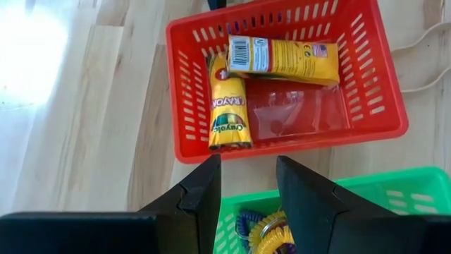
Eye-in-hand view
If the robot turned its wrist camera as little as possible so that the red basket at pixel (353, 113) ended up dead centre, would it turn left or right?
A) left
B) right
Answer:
B
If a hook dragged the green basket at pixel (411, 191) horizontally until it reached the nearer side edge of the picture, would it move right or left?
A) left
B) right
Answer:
B
